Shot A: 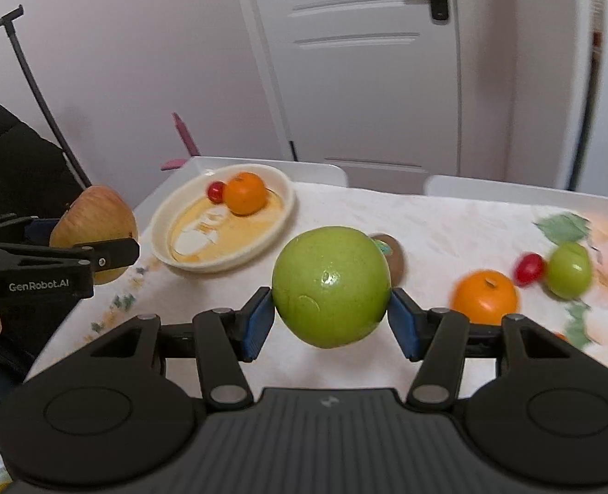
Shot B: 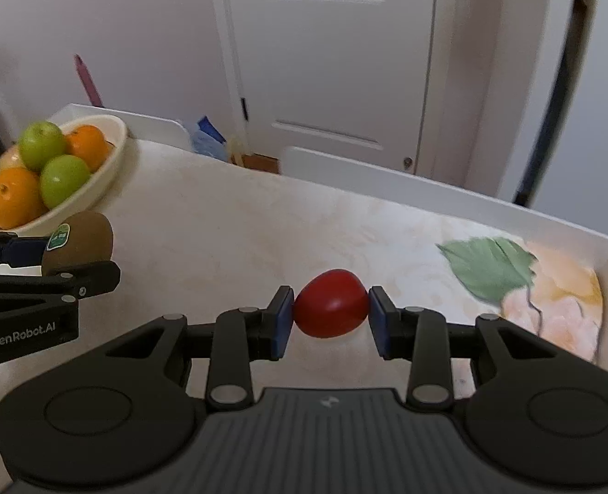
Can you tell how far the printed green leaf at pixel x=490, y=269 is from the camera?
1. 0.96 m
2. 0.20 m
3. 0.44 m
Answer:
2.
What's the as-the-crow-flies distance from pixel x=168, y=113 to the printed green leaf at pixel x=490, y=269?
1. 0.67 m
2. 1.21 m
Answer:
2.
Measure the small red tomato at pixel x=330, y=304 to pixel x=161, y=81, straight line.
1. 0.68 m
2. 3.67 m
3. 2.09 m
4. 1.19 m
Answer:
4.
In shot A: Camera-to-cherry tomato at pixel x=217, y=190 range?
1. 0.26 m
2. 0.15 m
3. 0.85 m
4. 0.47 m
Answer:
4.
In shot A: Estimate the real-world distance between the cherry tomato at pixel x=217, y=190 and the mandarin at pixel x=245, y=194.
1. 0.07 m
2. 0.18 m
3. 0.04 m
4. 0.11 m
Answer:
1.
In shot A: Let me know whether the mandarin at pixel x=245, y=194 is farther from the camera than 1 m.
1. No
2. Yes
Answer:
1.
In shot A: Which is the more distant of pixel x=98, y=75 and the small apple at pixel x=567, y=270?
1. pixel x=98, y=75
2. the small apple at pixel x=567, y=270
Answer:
1.
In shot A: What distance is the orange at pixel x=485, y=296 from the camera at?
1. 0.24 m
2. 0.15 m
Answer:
1.
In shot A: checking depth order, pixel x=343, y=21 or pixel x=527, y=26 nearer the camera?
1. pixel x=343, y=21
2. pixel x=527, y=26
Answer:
2.
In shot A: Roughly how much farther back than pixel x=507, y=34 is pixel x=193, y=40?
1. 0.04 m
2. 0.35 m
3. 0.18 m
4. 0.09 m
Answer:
3.
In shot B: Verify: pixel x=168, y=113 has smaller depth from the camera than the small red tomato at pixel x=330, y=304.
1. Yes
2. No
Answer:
2.
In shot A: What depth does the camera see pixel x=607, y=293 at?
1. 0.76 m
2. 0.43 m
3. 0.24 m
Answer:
3.
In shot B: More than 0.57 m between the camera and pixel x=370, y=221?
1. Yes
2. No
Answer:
2.
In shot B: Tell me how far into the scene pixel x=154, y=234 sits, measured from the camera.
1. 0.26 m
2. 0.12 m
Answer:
1.
